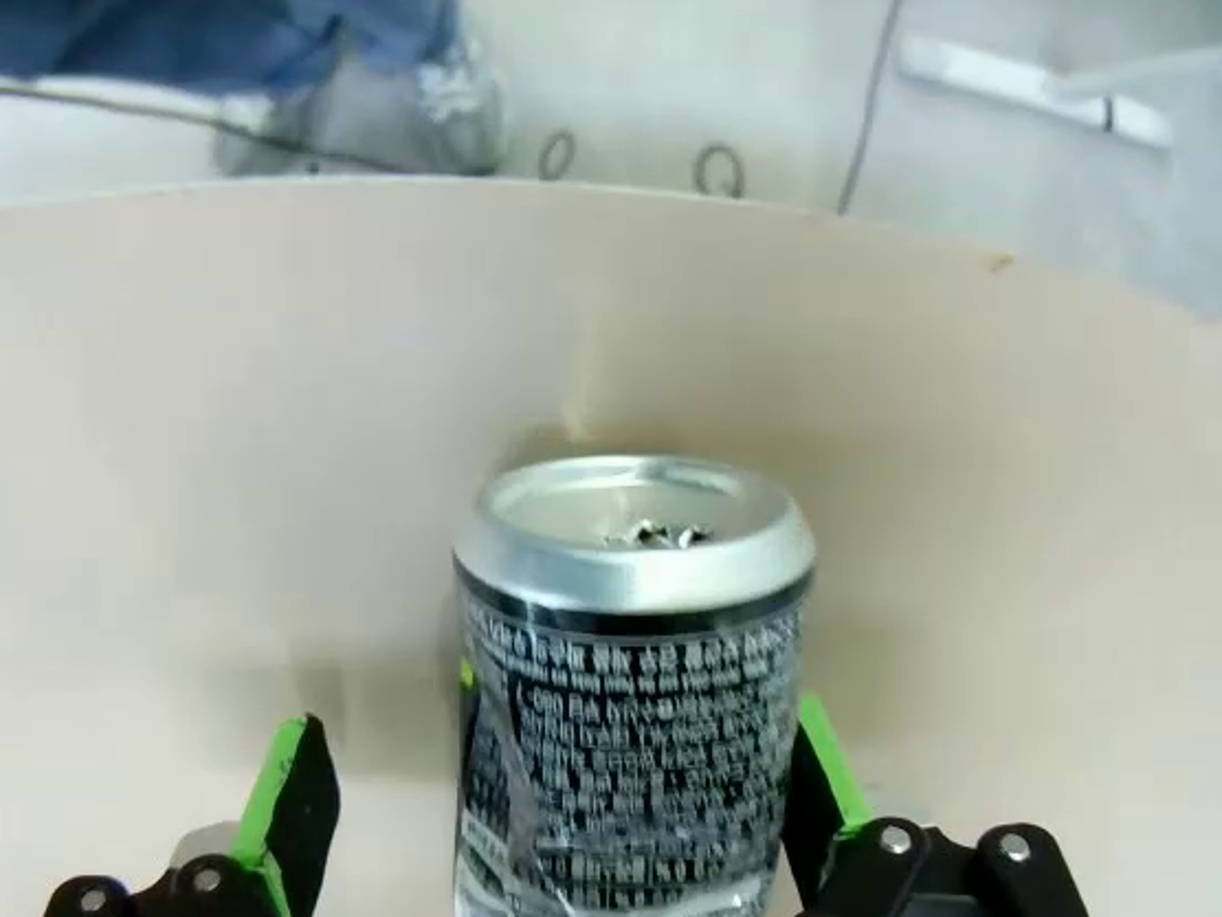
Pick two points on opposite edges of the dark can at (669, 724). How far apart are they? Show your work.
Actual size ~ 4.6 cm
Edge pixels: (466, 717), (794, 729)
Size in the image = sqrt((794 - 466)**2 + (729 - 717)**2) = 328 px
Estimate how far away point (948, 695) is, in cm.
14.8
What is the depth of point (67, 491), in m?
0.14
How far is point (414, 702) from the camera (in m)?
0.15
